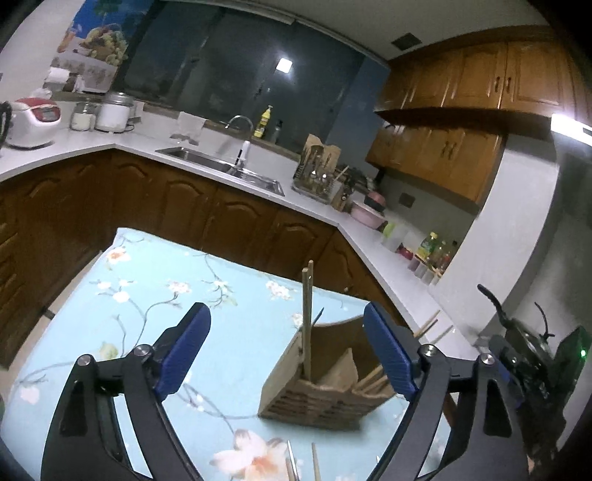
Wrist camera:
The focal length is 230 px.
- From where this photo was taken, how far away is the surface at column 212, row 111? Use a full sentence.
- The image puts the surface at column 212, row 111 at a depth of 1.55 m.
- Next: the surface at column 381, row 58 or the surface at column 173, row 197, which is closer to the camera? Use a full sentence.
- Comparing how far the surface at column 381, row 58 and the surface at column 173, row 197 are from the camera, the nearer is the surface at column 173, row 197.
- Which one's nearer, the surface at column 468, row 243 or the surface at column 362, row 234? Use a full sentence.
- Between the surface at column 468, row 243 and the surface at column 362, row 234, the lens is nearest to the surface at column 468, row 243.
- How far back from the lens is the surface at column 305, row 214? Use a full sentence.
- The range from the camera to the surface at column 305, row 214 is 1.28 m.
